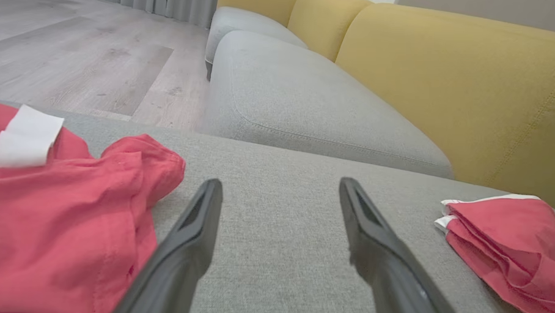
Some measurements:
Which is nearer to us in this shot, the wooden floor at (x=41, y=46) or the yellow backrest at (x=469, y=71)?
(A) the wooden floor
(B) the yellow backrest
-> B
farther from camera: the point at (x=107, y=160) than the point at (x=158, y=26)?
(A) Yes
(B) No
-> B
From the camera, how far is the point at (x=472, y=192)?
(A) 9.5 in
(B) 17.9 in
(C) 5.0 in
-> B
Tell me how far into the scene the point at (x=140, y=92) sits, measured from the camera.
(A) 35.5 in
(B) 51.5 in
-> B
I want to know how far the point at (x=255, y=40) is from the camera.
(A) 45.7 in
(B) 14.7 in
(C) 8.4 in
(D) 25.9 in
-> A
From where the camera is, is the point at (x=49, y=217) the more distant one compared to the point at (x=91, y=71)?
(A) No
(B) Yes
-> A
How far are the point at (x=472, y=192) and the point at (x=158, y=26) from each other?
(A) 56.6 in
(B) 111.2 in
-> B
